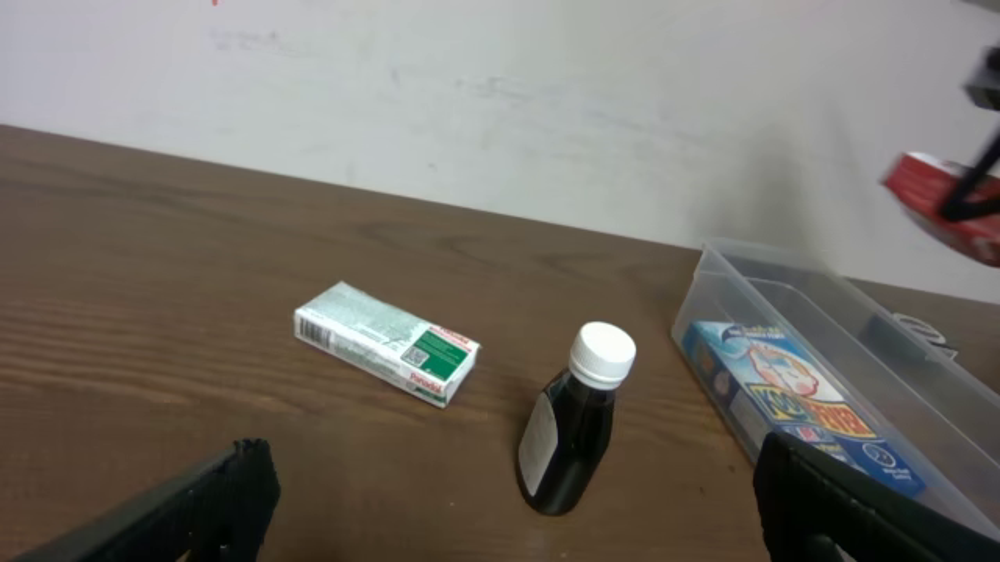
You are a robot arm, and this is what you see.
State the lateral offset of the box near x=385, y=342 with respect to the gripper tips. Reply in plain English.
Roughly 78 mm left for the box.

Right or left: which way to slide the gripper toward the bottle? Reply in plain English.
Confirmed: right.

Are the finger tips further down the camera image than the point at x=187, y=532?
No.

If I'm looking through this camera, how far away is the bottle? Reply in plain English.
The depth is 259 mm.

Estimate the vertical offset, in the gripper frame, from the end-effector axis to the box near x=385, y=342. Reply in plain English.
Go 113 mm down.

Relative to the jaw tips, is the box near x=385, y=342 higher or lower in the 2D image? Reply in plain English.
In the 2D image, the box near x=385, y=342 appears higher than the jaw tips.

